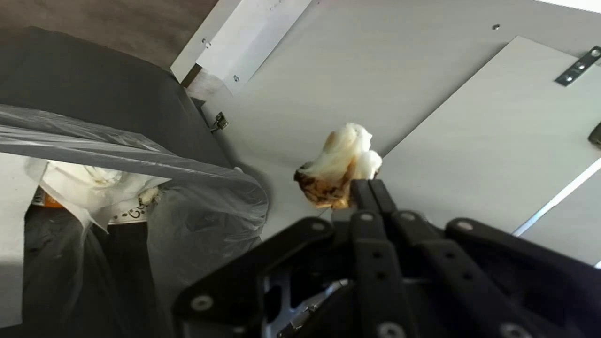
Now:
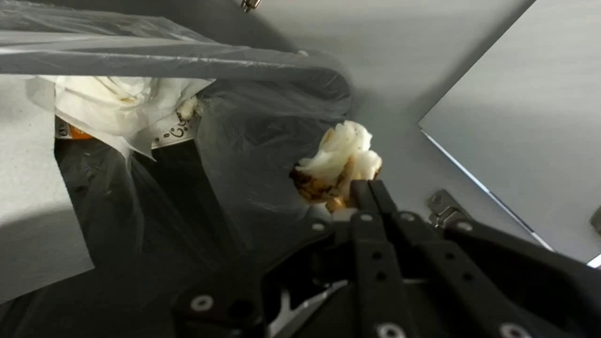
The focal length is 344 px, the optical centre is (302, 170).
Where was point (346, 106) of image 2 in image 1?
[263, 210]
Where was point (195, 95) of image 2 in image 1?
[157, 186]
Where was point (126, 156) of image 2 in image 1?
[84, 226]
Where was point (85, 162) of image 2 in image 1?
[47, 227]
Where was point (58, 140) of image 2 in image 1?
[32, 205]
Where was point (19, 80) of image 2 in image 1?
[21, 156]
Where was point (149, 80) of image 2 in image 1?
[120, 171]
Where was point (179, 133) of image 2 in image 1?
[136, 215]
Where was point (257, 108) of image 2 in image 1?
[200, 203]
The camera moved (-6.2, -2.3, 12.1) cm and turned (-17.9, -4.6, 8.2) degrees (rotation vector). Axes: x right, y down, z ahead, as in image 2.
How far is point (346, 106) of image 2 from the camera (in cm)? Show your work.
Match in image 1: (263, 210)
Lens distortion: small
Corrected for the turn = (263, 210) rotated by (17.9, 4.6, -8.2) degrees = (289, 105)
Parallax in x = 289 − 346 = -57 px
Pixels from centre = 289 − 302 = -13 px
Depth = (focal length × move right − pixels from centre × move ahead) / parallax = (344 × (-6.2) − (-13) × 12.1) / (-57) = (-2132.8 − (-157.3)) / (-57) = -1975.5 / (-57) = 34.7 cm
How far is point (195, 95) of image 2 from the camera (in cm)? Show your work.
Match in image 1: (157, 186)
Lens distortion: small
Corrected for the turn = (157, 186) rotated by (17.9, 4.6, -8.2) degrees = (181, 97)
Parallax in x = 181 − 195 = -14 px
Pixels from centre = 181 − 302 = -121 px
Depth = (focal length × move right − pixels from centre × move ahead) / parallax = (344 × (-6.2) − (-121) × 12.1) / (-14) = (-2132.8 − (-1464.1)) / (-14) = -668.7 / (-14) = 47.8 cm
